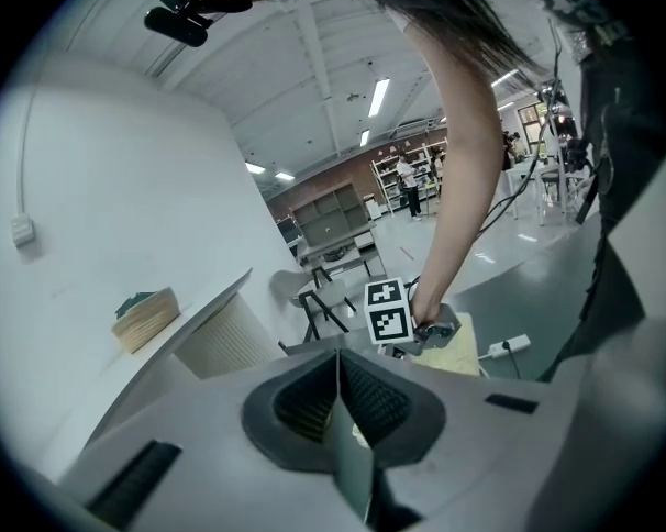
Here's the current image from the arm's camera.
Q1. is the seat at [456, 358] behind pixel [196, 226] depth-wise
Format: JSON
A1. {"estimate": false}

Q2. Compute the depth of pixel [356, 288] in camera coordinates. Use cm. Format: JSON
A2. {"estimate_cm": 222.6}

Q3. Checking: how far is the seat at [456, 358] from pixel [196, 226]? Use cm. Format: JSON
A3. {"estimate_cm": 135.4}

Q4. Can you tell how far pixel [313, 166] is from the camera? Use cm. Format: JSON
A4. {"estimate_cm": 462.0}

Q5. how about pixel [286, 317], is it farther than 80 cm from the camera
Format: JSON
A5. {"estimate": true}

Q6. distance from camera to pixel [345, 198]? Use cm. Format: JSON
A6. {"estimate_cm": 202.5}

